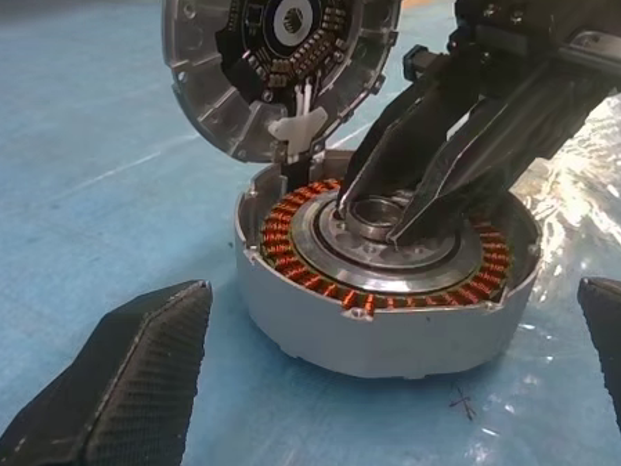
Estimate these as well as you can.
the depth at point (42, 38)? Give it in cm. 43.1 centimeters
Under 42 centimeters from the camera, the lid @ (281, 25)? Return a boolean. true
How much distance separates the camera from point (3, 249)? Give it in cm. 20.3 centimeters
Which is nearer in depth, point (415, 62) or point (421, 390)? point (421, 390)
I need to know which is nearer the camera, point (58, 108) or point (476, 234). point (476, 234)
